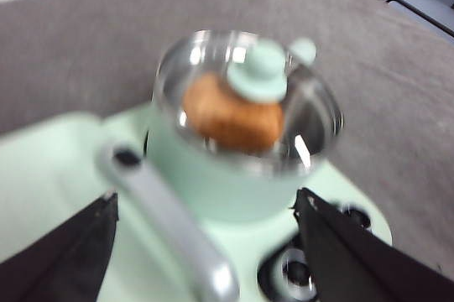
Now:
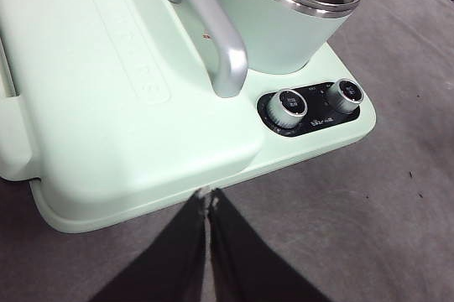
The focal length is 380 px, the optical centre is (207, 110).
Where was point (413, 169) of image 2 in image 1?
[440, 258]
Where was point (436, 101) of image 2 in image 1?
[436, 154]
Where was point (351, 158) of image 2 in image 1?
hidden
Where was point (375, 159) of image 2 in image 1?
hidden
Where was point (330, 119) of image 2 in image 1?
hidden
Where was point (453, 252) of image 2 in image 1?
out of view
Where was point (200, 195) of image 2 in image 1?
on the gripper
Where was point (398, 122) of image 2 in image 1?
[407, 200]
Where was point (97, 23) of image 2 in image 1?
hidden
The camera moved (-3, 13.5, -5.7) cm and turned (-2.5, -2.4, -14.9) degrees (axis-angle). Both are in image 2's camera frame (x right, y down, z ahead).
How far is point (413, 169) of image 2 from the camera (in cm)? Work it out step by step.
Match in image 1: (440, 258)
Lens distortion: small
Without the rotation = (440, 258) rotated by (2.5, 2.4, 14.9) degrees = (413, 300)
Shift in y = 300 − 169 = 131 px
Pixels from centre = 300 − 110 = 190 px
Depth = (focal length × move down − pixels from centre × move ahead) / shift = (380 × 13.5 − 190 × (-5.7)) / 131 = (5130 − (-1083)) / 131 = 6213 / 131 = 47.4 cm
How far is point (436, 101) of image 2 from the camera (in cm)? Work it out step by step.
Match in image 1: (436, 154)
Lens distortion: small
Without the rotation = (436, 154) rotated by (2.5, 2.4, 14.9) degrees = (439, 199)
Shift in y = 199 − 101 = 98 px
Pixels from centre = 199 − 110 = 89 px
Depth = (focal length × move down − pixels from centre × move ahead) / shift = (380 × 13.5 − 89 × (-5.7)) / 98 = (5130 − (-507.3)) / 98 = 5637.3 / 98 = 57.5 cm
